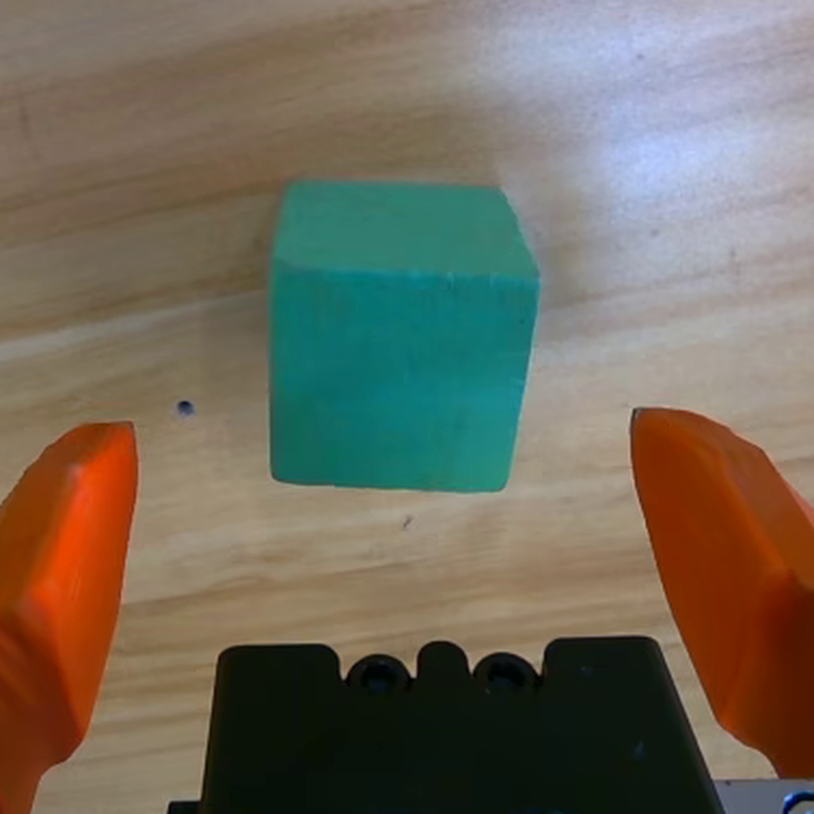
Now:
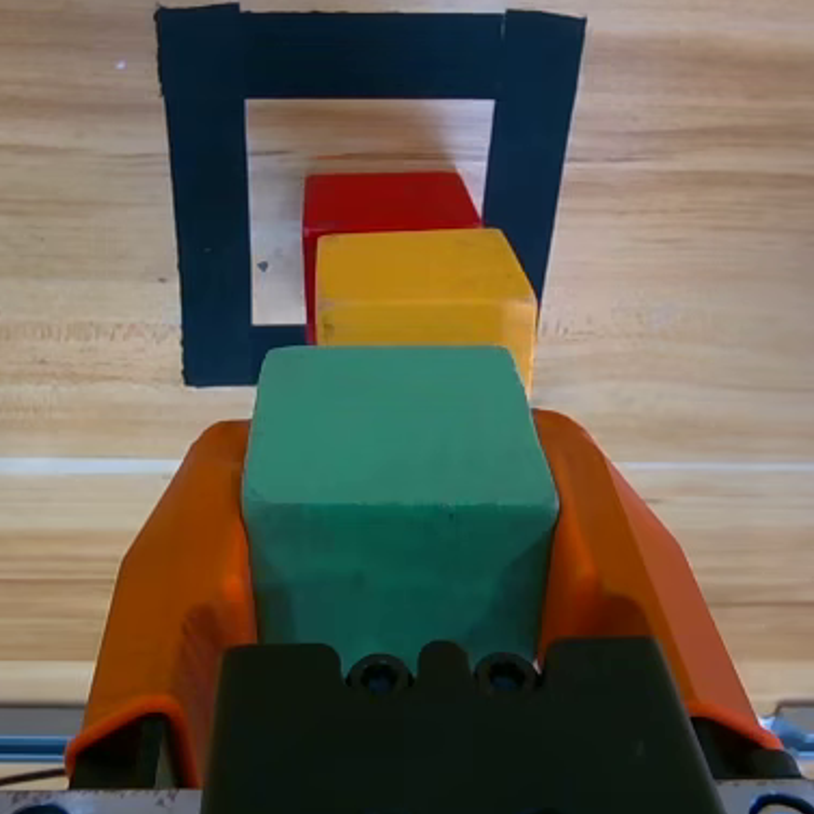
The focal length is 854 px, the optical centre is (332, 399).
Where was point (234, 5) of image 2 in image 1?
out of view
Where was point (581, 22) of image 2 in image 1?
out of view
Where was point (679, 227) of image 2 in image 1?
out of view
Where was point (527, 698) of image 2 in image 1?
on the gripper
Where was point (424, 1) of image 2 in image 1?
out of view
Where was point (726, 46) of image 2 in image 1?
out of view
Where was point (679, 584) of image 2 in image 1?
on the gripper
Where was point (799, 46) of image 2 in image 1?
out of view
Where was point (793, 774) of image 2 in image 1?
on the gripper
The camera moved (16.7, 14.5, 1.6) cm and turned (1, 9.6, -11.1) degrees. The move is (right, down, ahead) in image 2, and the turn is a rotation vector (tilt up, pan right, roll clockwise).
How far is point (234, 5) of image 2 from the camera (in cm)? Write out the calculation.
Same point in image 1: out of view, so can't triangulate
Estimated depth ~ 20.0 cm
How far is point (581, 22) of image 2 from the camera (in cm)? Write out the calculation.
Same point in image 1: out of view, so can't triangulate
Estimated depth ~ 20.3 cm
